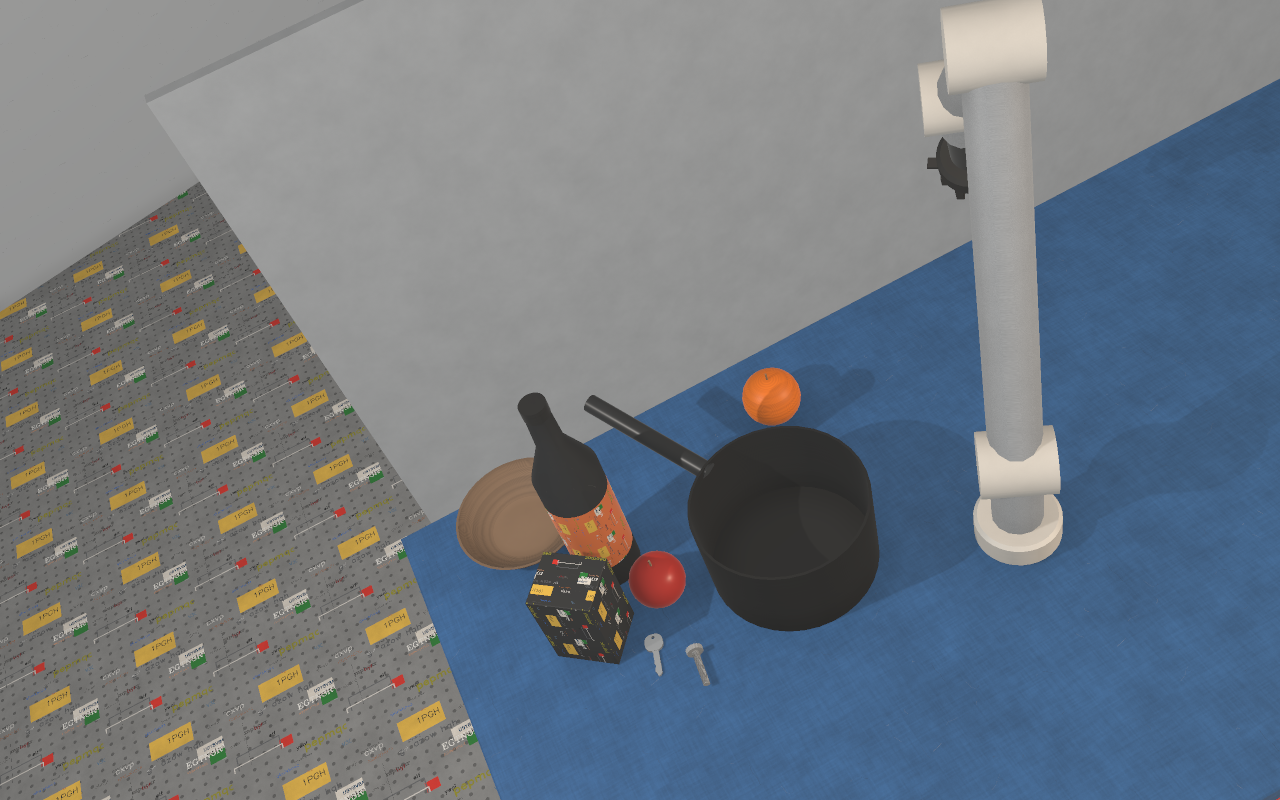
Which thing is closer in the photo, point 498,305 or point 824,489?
point 824,489

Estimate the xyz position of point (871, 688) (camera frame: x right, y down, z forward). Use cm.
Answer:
(24.2, 30.1, 125.8)

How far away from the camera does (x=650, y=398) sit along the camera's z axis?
2.105 meters

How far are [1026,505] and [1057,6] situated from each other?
1.018 m

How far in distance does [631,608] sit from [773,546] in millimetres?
179

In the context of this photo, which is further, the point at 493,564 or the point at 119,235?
the point at 119,235

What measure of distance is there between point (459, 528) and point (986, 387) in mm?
664

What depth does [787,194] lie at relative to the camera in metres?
1.929

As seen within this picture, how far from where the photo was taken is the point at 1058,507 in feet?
4.263

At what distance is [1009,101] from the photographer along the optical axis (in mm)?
991

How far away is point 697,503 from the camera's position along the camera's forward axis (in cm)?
134.9

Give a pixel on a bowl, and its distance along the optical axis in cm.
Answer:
(506, 520), 151.5 cm

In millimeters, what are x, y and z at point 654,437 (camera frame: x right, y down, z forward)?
(17, 43, 1379)

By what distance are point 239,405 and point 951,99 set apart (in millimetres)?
2285

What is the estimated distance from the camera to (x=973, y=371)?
148.6 centimetres

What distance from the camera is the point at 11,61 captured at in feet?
10.424

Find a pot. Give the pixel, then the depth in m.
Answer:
[775,520], 1.415 m

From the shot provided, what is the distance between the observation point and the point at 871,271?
6.988ft

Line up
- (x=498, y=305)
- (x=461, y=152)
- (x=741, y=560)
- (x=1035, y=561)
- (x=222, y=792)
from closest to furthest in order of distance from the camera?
(x=1035, y=561), (x=741, y=560), (x=461, y=152), (x=498, y=305), (x=222, y=792)
